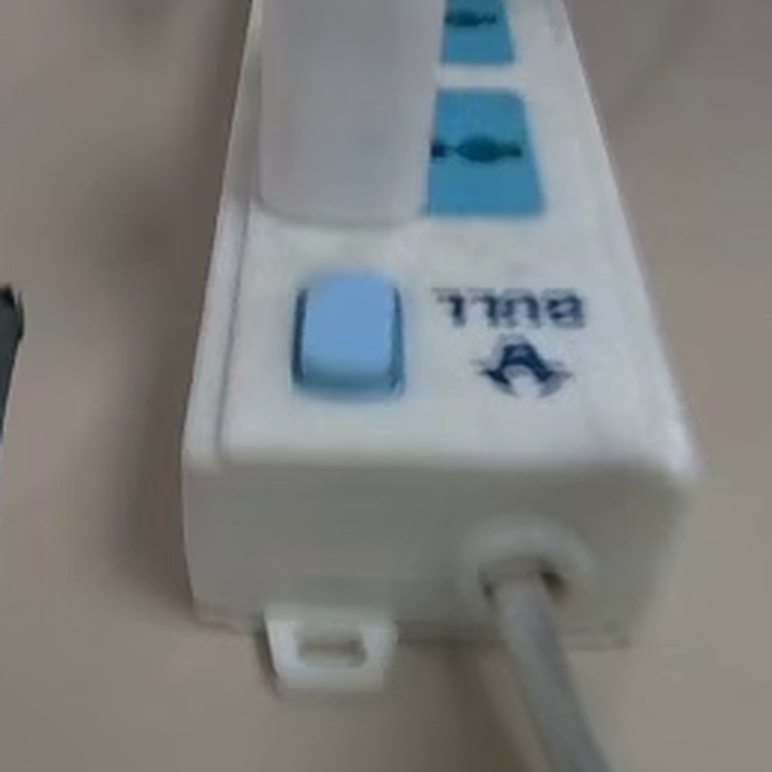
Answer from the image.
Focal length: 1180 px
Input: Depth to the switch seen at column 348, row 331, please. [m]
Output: Roughly 0.137 m from the viewpoint.
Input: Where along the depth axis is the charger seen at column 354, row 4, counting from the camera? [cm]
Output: It's 13.5 cm away.
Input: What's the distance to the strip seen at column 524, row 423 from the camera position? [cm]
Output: I'd estimate 13.1 cm.
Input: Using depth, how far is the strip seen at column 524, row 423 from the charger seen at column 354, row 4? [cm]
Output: Looks like 5.1 cm.
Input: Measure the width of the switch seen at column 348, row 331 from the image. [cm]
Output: roughly 1.2 cm
